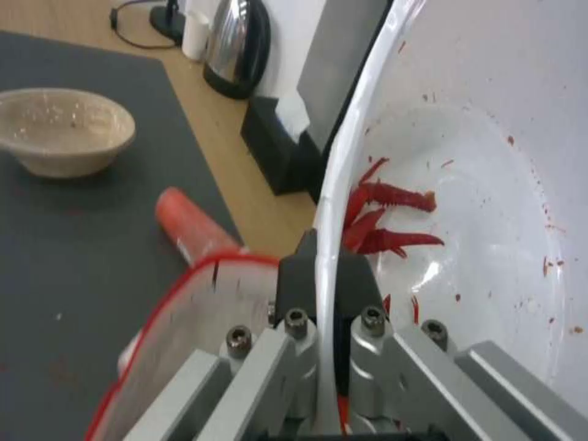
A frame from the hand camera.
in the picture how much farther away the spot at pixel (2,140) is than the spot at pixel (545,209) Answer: My estimate is 24.1 cm.
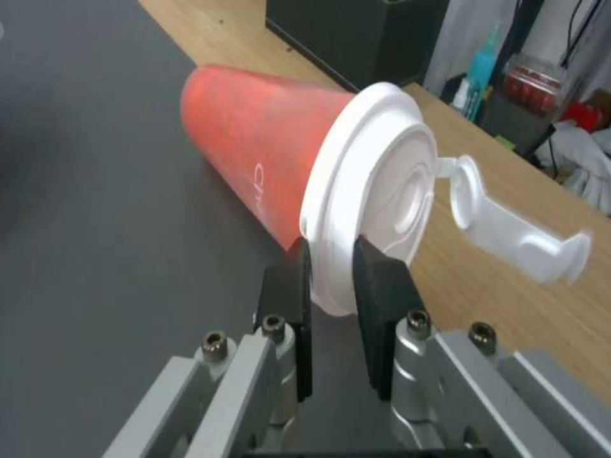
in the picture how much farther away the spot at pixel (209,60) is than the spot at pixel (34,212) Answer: My estimate is 16.1 cm.
